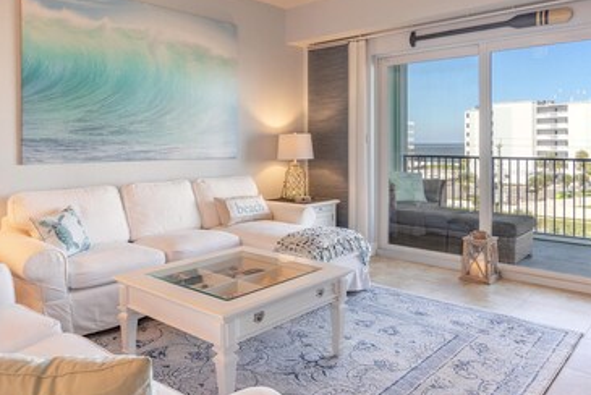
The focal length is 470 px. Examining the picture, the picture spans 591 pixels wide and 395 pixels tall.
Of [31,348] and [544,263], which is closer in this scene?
[31,348]

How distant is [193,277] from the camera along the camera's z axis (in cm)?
253

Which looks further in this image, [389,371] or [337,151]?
[337,151]

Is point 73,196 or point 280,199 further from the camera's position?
point 280,199

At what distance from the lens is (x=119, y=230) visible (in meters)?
3.54

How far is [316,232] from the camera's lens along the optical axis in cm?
347

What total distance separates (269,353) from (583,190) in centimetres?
281

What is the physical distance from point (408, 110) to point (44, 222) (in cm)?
324

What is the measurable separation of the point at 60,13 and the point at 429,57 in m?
3.09

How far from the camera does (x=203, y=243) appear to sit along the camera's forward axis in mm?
3398

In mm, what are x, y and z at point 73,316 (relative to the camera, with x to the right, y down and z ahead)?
(-1244, 654, 2852)

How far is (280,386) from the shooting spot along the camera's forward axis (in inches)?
93.0

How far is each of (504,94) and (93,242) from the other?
3.41 m

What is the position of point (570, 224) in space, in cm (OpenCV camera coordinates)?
(230, 21, 386)

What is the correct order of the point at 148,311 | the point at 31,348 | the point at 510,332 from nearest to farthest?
the point at 31,348, the point at 148,311, the point at 510,332

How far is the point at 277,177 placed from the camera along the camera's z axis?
5087 millimetres

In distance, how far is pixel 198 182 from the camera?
414cm

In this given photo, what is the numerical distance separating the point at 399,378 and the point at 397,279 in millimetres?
1662

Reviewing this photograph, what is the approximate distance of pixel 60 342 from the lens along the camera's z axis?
189 cm

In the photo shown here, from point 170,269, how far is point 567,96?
3189 mm

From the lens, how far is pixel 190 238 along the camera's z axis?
11.4 ft

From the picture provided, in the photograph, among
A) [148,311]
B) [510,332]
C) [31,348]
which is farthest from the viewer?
[510,332]

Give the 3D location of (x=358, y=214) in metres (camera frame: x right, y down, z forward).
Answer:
(0.65, 0.16, 4.82)
